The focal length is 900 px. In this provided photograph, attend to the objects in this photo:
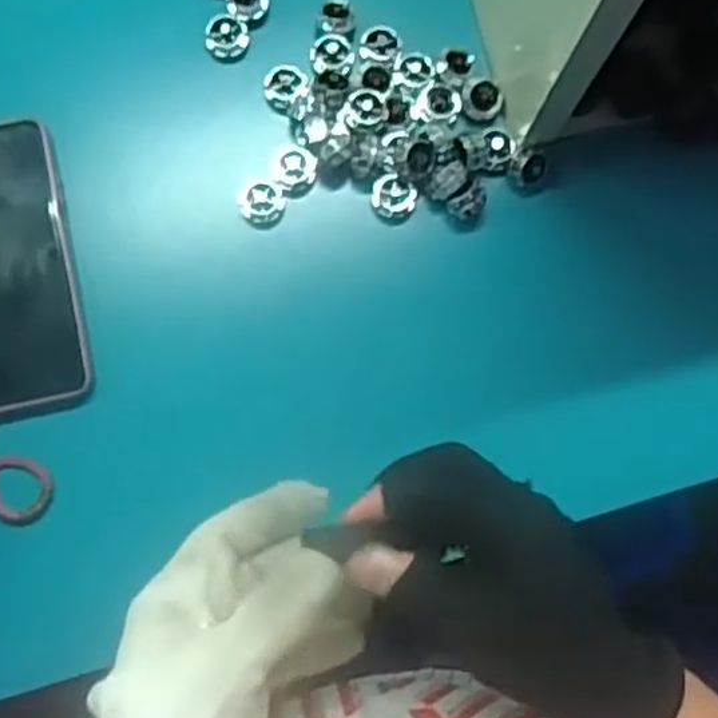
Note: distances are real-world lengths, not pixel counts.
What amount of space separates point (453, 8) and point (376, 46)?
0.058m

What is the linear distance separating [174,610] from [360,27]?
38.5 cm

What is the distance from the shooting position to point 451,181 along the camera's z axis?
539 millimetres

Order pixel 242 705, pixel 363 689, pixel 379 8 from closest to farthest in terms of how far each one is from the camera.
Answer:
pixel 242 705, pixel 363 689, pixel 379 8

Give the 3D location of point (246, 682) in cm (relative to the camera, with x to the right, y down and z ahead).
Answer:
(-4.1, 11.7, 33.0)

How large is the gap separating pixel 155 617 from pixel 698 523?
1.370 m

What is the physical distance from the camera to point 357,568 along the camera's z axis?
34.8 centimetres

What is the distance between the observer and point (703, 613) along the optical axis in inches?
59.76

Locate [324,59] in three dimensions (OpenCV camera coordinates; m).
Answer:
(-0.022, -0.188, 0.560)

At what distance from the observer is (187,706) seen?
0.322 metres

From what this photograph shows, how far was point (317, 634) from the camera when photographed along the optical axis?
15.01 inches

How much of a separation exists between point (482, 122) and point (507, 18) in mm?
96

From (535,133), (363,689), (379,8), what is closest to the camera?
(363,689)

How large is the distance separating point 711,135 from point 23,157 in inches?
16.88

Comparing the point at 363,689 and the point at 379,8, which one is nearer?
the point at 363,689

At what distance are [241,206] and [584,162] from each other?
215 mm

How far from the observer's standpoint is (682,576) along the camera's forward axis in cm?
153.6

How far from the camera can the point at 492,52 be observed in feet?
1.904

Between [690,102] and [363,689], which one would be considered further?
[690,102]

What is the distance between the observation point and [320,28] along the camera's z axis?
1.855ft

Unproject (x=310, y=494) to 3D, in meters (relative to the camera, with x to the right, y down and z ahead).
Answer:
(-0.021, 0.060, 0.403)

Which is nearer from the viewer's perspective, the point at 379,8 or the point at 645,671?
the point at 645,671

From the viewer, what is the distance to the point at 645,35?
547mm
